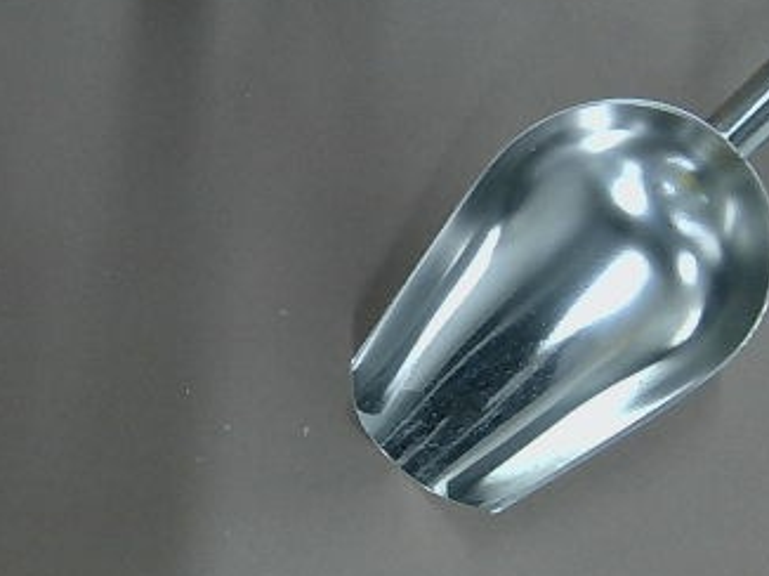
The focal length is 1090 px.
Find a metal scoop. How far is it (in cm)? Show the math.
Pixel: (576, 298)
Opposite edges: (612, 99), (758, 324)
Apparent size = sqrt((758 - 612)^2 + (324 - 99)^2) = 268 px
True size: about 8.4 cm
Depth = focal length * true size / apparent size = 1090 * 8.4 / 268 = 34.2 cm
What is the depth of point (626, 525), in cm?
37.6
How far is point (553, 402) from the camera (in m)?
0.359
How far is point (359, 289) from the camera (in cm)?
38.2
